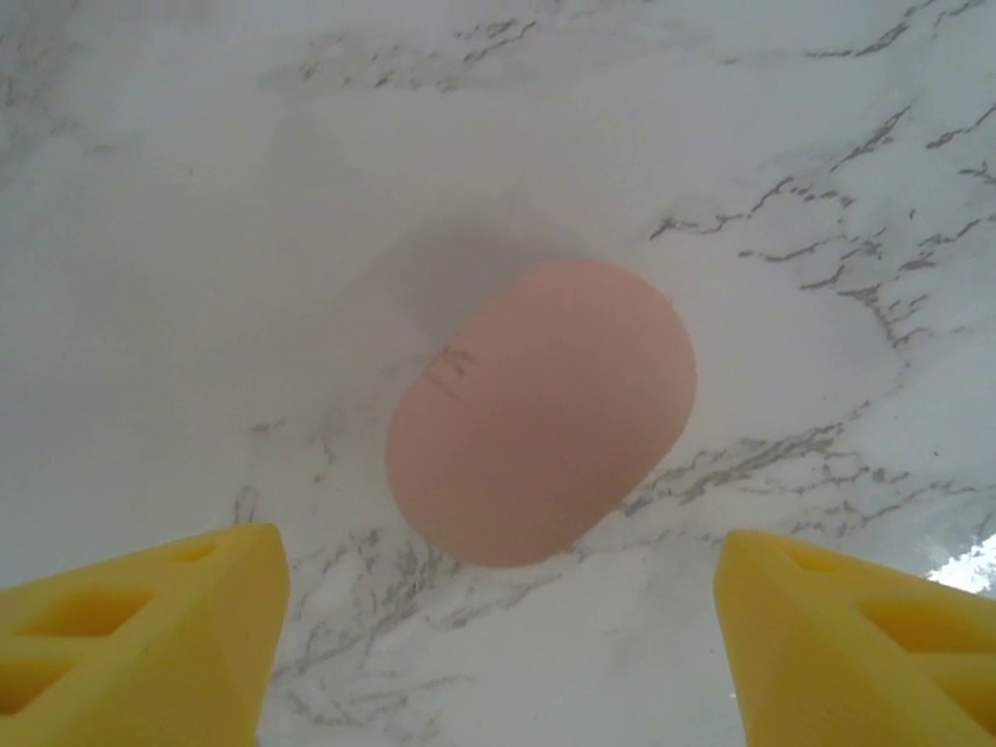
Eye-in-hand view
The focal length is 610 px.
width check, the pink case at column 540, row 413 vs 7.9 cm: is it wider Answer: no
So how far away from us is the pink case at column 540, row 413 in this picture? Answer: Around 10 cm.
